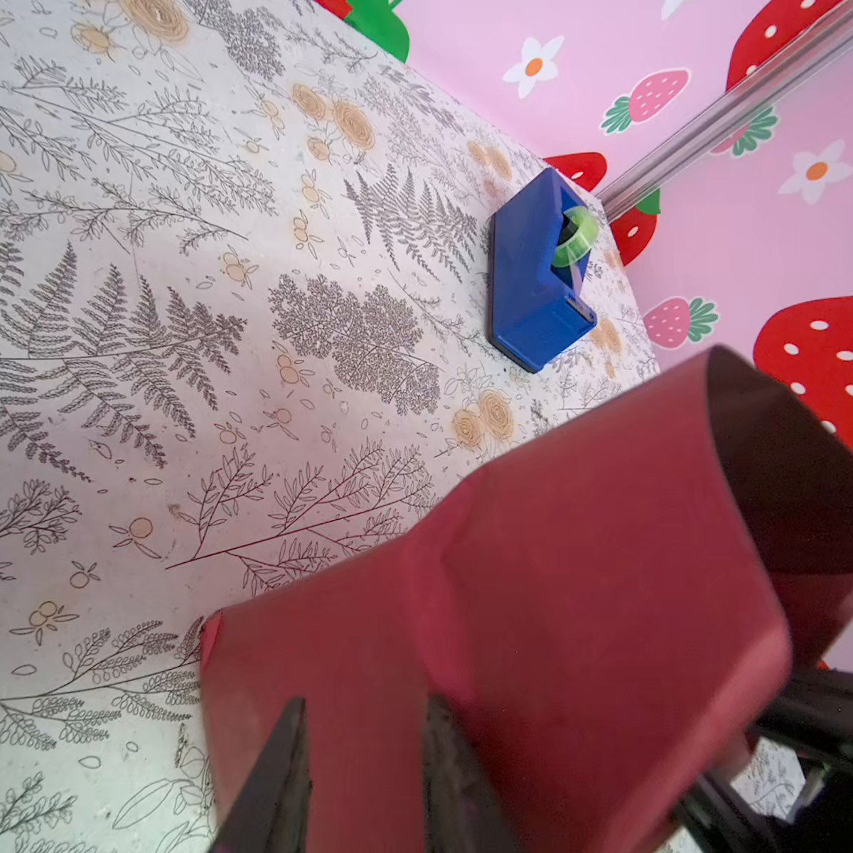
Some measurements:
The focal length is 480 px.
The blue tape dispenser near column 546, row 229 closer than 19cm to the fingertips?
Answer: No
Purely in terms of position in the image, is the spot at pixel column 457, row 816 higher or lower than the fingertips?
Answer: Lower
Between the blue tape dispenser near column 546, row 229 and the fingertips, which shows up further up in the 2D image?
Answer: The blue tape dispenser near column 546, row 229
